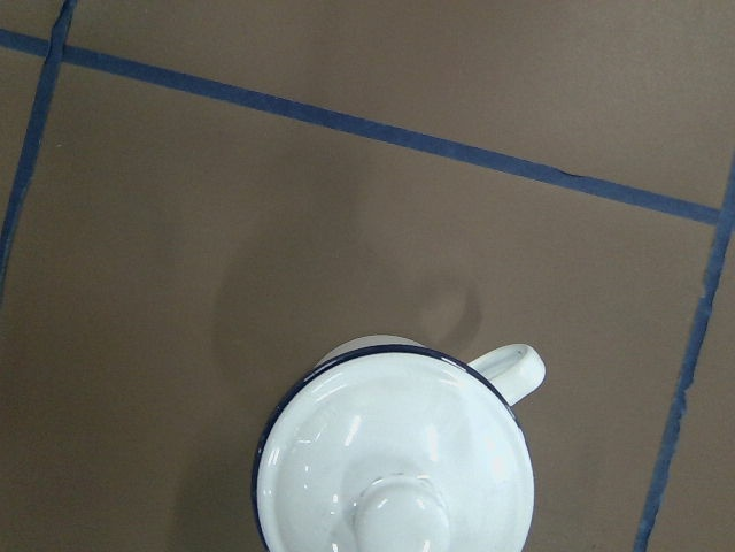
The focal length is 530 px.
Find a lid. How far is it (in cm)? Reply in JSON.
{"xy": [394, 451], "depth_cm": 18.4}
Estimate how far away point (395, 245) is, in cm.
30.6
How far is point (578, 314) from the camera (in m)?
0.308
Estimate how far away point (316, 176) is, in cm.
30.5
